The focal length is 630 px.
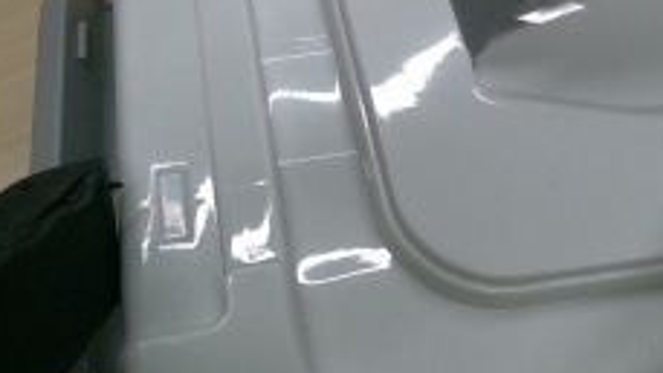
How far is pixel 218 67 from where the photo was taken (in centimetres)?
10.3

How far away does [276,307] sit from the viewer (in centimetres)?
8.9

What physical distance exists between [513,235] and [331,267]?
0.090ft

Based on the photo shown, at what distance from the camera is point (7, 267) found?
0.07 metres

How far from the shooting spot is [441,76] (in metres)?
0.10

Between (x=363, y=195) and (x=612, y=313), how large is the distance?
0.04 metres

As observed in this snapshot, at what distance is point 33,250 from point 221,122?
0.119 feet

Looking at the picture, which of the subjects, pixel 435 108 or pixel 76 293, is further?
pixel 435 108

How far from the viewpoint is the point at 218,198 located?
95mm

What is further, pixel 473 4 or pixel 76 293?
pixel 473 4

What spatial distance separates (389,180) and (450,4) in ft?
0.13

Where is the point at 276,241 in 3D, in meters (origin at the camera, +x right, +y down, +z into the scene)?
(-0.008, 0.008, 0.093)

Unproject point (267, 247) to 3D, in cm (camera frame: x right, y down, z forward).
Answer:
(-0.9, 0.9, 9.3)

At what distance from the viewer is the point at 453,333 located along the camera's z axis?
0.293 feet

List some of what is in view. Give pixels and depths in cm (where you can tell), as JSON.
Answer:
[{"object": "white lid", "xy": [508, 137], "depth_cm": 9.9}, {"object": "grey side latch", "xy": [65, 70]}]

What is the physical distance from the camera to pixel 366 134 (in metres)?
0.10

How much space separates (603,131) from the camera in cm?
9.9
